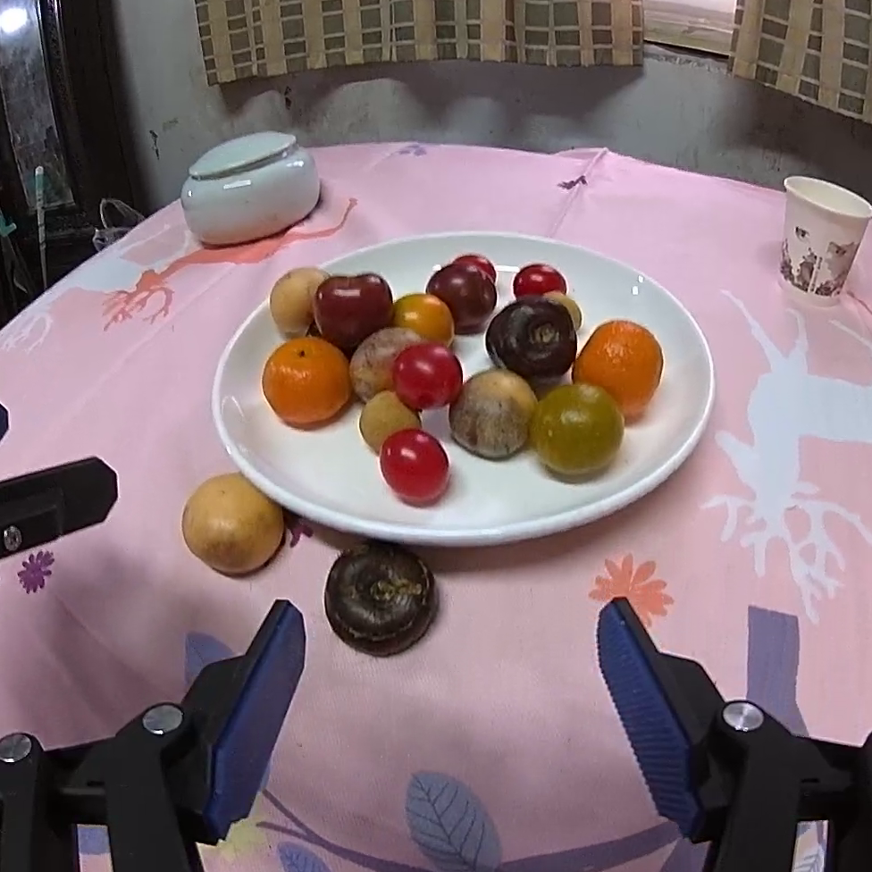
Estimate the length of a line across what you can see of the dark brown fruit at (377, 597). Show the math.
Real span ≈ 4.2 cm
Endpoints: (327, 574), (431, 623)
Span in the image = sqrt((431 - 327)^2 + (623 - 574)^2) = 115 px
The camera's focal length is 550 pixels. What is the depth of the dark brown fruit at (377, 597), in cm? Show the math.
Distance from the camera = focal length * real span / span in the image = 550 * 4.2 / 115 = 20.1 cm
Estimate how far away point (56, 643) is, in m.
0.201
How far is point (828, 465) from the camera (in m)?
0.235
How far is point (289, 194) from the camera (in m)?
0.444
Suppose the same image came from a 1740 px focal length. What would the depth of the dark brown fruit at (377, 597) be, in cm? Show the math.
Distance from the camera = focal length * real span / span in the image = 1740 * 4.2 / 115 = 63.5 cm
